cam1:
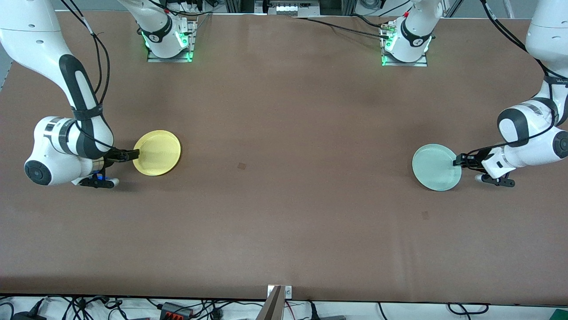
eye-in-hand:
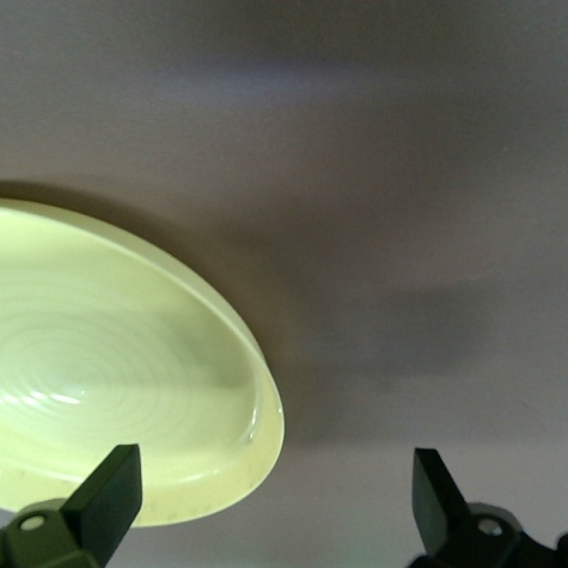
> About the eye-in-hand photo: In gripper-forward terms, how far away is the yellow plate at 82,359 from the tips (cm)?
3.1 cm
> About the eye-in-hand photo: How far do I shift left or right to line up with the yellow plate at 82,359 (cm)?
left: 8.4 cm
